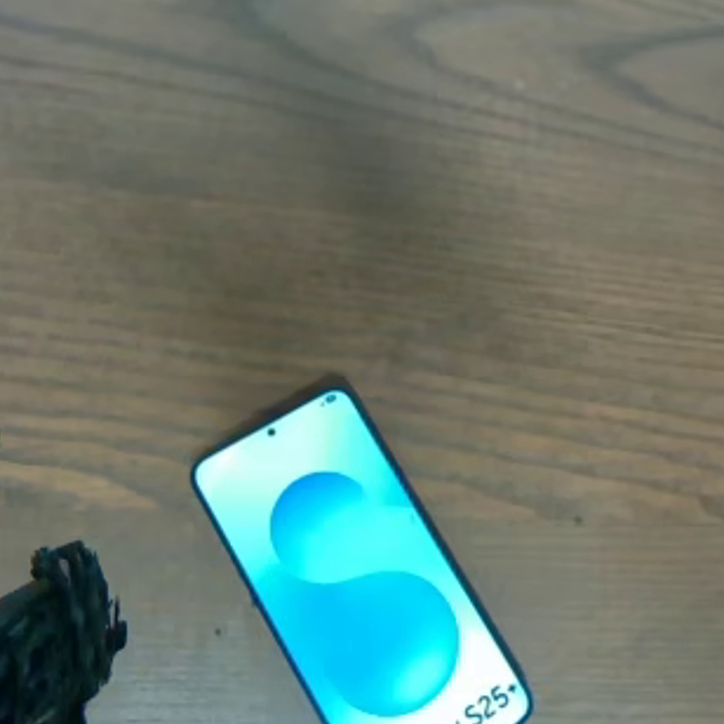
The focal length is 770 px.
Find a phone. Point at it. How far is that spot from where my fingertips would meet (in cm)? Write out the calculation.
Where the fingertips would meet: pixel (435, 618), depth: about 9.5 cm
Phone: pixel (393, 645), depth: about 30.5 cm
Ahead = object depth - fingertip depth = 30.5 - 9.5 = 21.0 cm
Right of the fingertips: about -1.9 cm
Down from the fingertips: about 8.5 cm
Distance = sqrt(ahead^2 + right^2 + down^2) = sqrt(21.0^2 + (-1.9)^2 + 8.5^2) = 22.7 cm
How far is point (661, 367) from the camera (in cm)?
37.6
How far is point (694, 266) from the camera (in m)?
0.398
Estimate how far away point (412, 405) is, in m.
0.347
